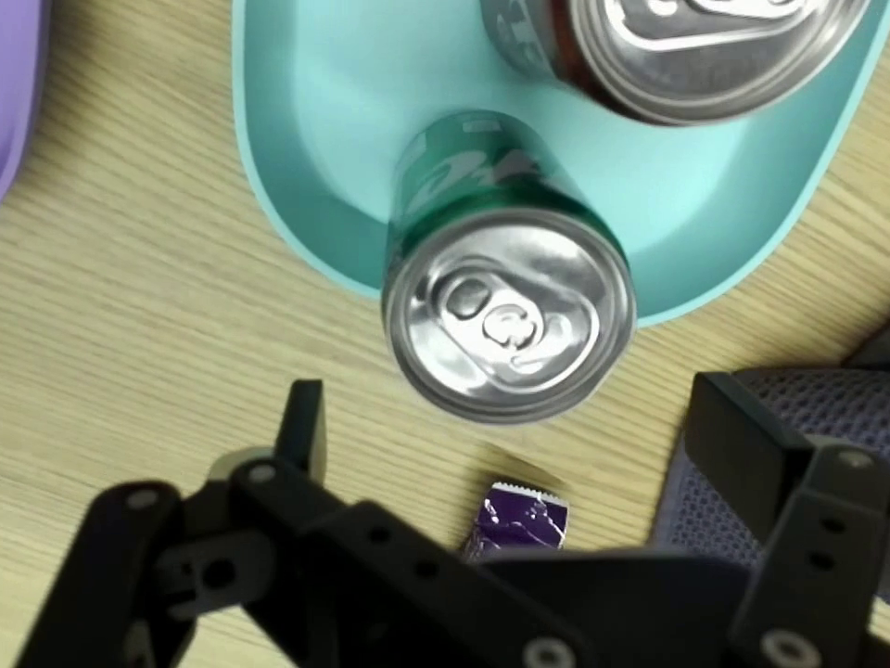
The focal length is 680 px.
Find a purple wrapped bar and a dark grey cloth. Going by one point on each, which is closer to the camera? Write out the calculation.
Purple wrapped bar: pixel (519, 517), depth ≈ 28.8 cm
Dark grey cloth: pixel (883, 407), depth ≈ 23.4 cm
Depths: 23.4 < 28.8
Closer to the camera: dark grey cloth
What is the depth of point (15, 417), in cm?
28.6
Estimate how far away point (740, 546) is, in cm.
30.3
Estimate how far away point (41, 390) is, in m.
0.280
